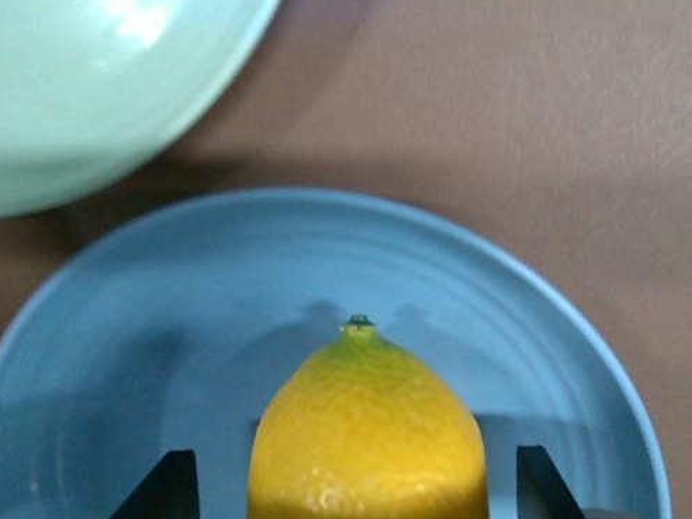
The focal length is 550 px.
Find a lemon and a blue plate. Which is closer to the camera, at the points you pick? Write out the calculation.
Lemon: pixel (364, 467), depth ≈ 11.1 cm
Blue plate: pixel (111, 367), depth ≈ 16.2 cm
Comparison: 11.1 < 16.2
Closer to the camera: lemon
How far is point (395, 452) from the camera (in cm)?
11.3
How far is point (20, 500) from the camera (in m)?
0.159
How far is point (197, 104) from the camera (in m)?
0.130
